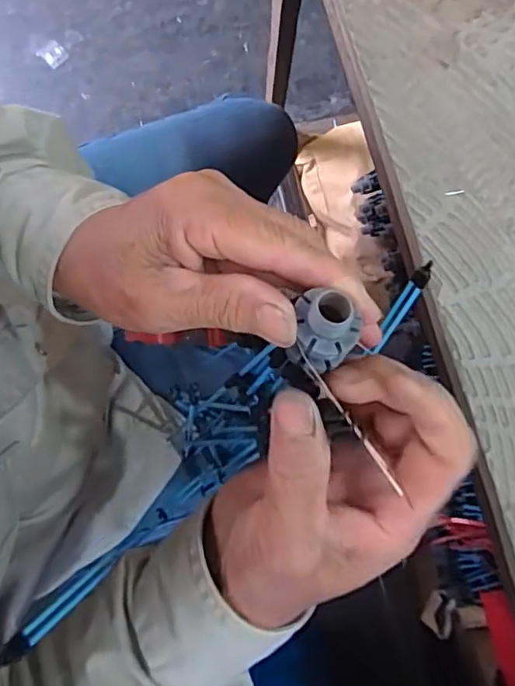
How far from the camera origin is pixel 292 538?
8.50 inches

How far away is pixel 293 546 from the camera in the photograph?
217mm

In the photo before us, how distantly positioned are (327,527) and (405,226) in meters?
0.17

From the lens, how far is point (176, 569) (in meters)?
0.27

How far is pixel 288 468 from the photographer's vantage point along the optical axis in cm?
21.0

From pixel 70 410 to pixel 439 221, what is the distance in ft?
0.90

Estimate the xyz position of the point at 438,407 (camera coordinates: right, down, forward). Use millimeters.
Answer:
(62, 18, 207)

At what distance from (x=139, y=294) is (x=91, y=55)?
3.546 feet

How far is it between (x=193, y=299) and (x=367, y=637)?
0.91m

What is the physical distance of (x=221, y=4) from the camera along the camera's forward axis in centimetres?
102.3

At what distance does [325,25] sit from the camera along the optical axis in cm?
104.4

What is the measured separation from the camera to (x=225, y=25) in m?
1.03

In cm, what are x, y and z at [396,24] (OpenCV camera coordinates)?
(8.6, -19.9, 31.0)

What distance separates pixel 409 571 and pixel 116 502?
63.3cm

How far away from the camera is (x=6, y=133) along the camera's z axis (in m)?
0.25

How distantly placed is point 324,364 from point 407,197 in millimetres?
152

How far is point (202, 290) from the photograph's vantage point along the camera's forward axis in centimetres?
20.5

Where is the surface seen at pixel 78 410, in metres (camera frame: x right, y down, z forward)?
(-0.129, 0.040, 0.409)
